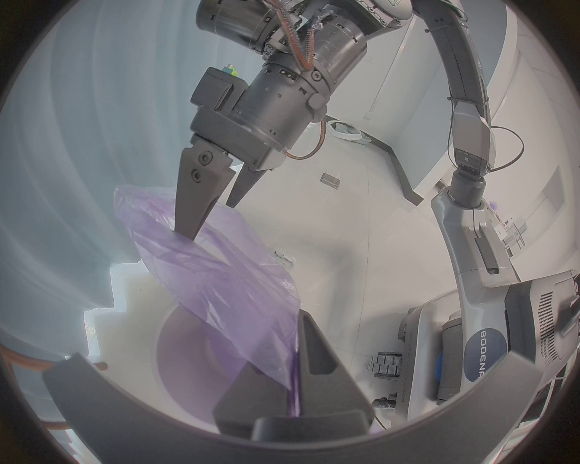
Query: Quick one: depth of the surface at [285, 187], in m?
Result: Approximately 0.772 m.
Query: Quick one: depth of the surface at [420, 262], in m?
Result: Approximately 0.689 m.
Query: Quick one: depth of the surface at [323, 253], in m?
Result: Approximately 0.591 m.
